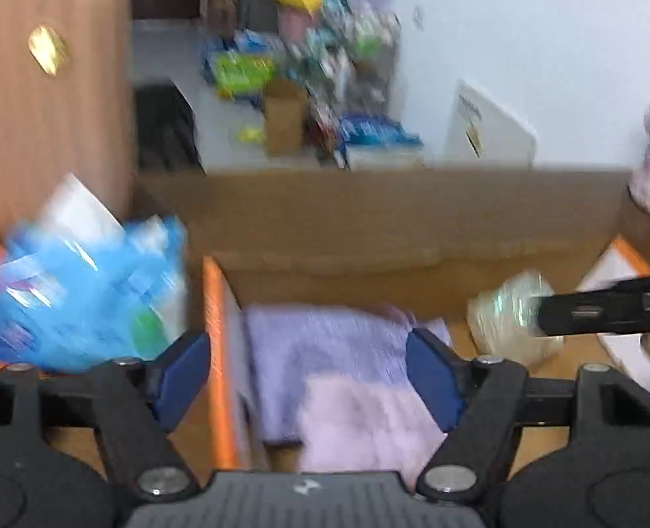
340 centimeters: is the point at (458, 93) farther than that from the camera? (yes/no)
No
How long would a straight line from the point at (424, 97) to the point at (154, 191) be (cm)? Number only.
146
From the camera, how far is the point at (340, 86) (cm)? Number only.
197
